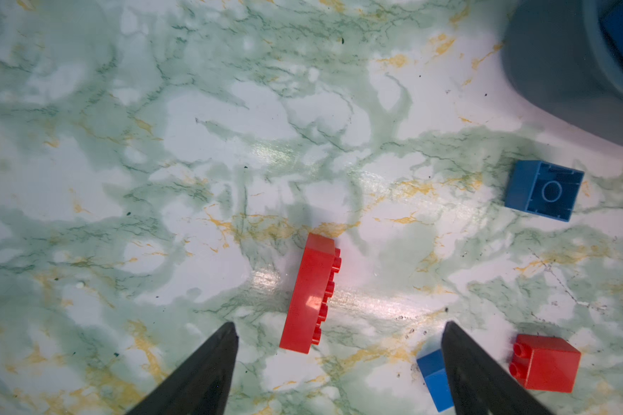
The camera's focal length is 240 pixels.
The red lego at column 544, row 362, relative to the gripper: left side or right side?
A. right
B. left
A
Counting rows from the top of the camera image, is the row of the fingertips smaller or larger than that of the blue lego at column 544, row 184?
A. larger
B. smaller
A
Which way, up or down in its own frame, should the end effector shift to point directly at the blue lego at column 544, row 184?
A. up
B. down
A
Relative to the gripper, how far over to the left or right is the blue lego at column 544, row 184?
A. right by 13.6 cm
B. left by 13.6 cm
A
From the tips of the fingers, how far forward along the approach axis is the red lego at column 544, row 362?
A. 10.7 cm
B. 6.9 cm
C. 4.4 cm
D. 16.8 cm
C
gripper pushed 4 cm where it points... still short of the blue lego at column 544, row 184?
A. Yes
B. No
A
